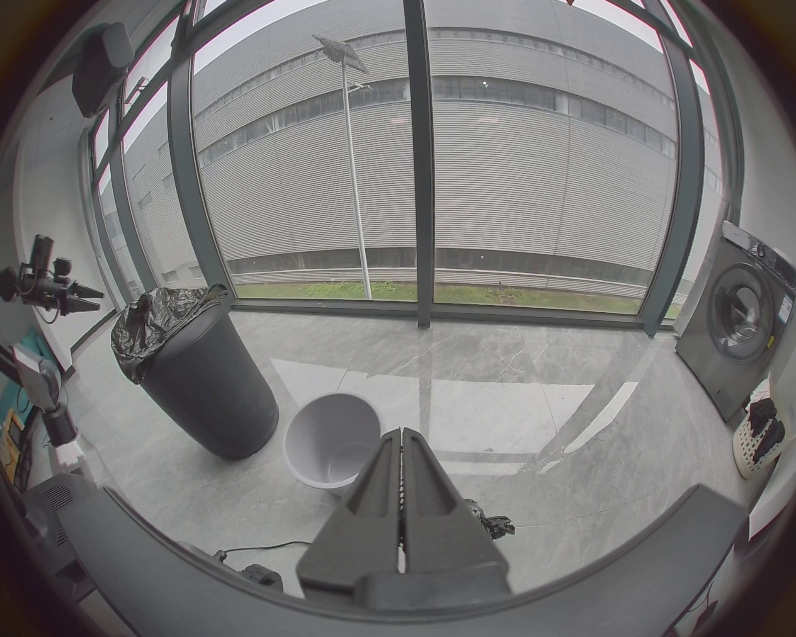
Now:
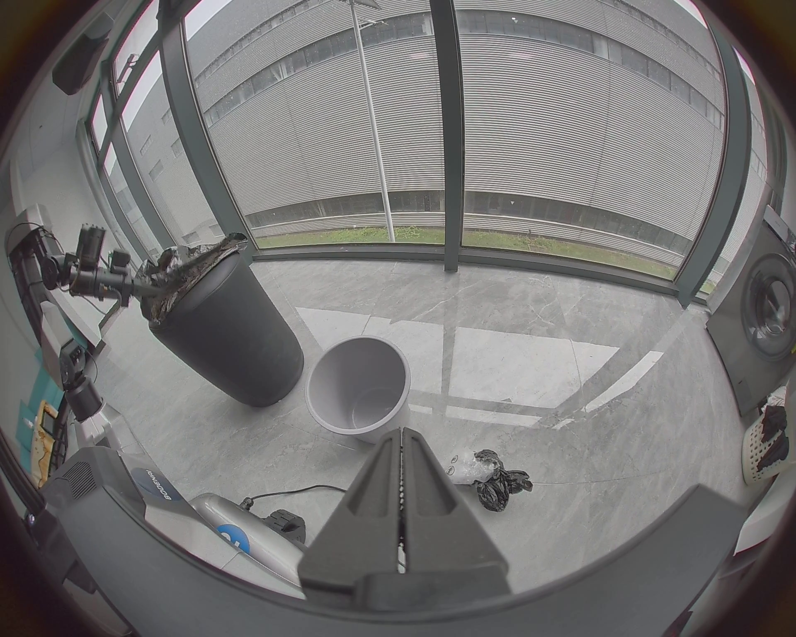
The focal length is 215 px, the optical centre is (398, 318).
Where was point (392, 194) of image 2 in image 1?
[369, 250]
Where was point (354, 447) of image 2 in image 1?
[330, 503]
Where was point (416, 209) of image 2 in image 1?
[392, 265]
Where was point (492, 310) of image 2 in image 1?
[464, 363]
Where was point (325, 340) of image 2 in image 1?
[300, 395]
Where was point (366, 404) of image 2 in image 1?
[342, 459]
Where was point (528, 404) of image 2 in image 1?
[505, 452]
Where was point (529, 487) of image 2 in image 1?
[512, 530]
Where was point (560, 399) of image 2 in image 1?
[537, 443]
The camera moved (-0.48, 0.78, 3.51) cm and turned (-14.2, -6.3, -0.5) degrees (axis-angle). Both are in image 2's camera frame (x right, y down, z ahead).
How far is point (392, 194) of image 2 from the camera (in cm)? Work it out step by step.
Same point in image 1: (369, 250)
Lens distortion: too large to triangulate
Estimated depth: about 97.5 cm
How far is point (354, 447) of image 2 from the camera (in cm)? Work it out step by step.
Same point in image 1: (330, 503)
Lens distortion: too large to triangulate
Estimated depth: about 55.0 cm
